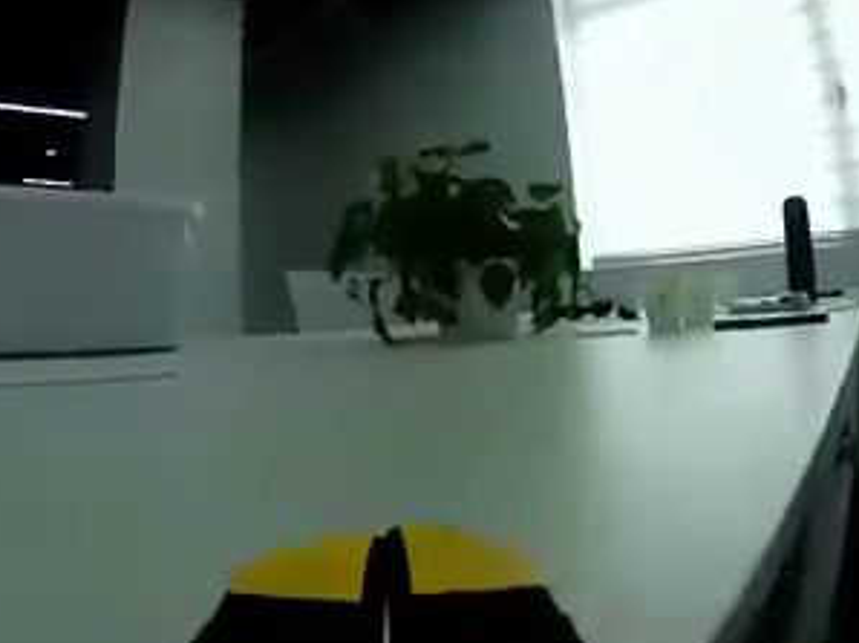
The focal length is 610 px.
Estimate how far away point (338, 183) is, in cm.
367.6
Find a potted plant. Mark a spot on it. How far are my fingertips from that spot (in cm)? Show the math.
Where the fingertips would meet: pixel (374, 470), depth ≈ 12.4 cm
Potted plant: pixel (468, 252), depth ≈ 94.1 cm
Forward = object depth − fingertip depth = 94.1 − 12.4 = 81.7 cm
Right of the fingertips ≈ 13.0 cm
Down from the fingertips ≈ -2.4 cm
Total distance = √(forward² + right² + down²) = √(81.7² + 13.0² + (-2.4)²) = 82.8 cm
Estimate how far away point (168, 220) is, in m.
0.90
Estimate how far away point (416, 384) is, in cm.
51.9
